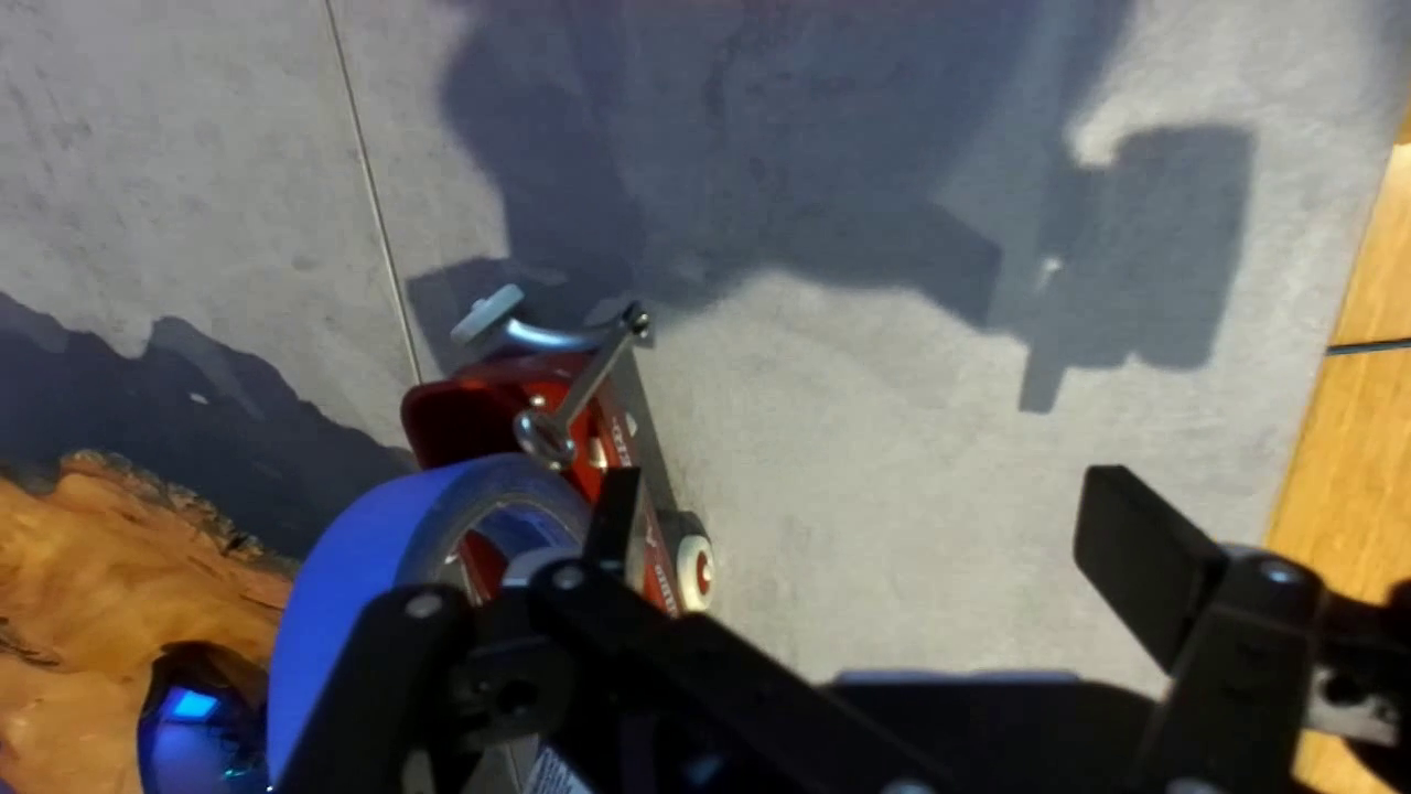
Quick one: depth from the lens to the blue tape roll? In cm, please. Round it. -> 15
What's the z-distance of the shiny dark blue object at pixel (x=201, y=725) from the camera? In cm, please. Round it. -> 30
